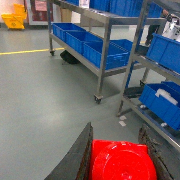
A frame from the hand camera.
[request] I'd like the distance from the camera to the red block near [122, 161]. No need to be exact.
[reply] Relative to the camera, the red block near [122, 161] sits at a depth of 0.07 m.
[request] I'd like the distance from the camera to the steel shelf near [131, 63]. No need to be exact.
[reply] Relative to the camera, the steel shelf near [131, 63] sits at a depth of 1.21 m.
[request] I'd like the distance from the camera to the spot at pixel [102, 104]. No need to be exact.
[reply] Relative to the camera, the spot at pixel [102, 104] sits at a depth of 1.69 m.
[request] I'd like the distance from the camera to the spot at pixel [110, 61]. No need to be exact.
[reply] Relative to the camera, the spot at pixel [110, 61] sits at a depth of 1.50 m.
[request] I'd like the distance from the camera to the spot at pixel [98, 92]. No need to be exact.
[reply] Relative to the camera, the spot at pixel [98, 92] sits at a depth of 1.60 m.
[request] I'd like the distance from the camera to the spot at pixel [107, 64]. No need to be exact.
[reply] Relative to the camera, the spot at pixel [107, 64] sits at a depth of 1.50 m.
